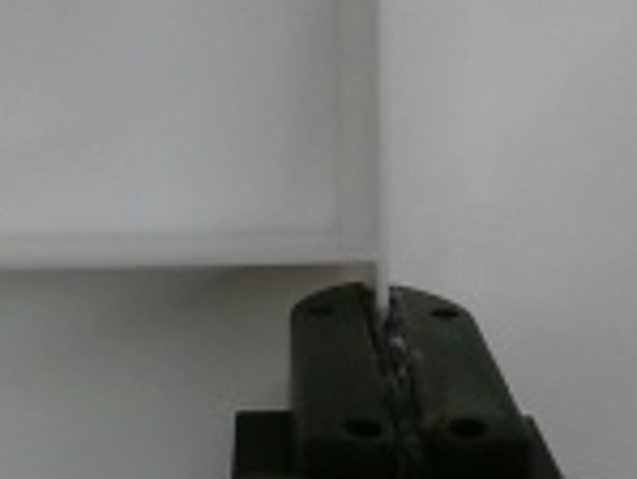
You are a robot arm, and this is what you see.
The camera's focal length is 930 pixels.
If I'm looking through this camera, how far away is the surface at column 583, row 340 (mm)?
160
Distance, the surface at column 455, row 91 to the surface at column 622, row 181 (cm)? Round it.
3
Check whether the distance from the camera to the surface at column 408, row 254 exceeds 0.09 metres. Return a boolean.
true
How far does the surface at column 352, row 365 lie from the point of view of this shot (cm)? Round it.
9
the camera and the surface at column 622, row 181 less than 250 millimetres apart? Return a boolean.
true
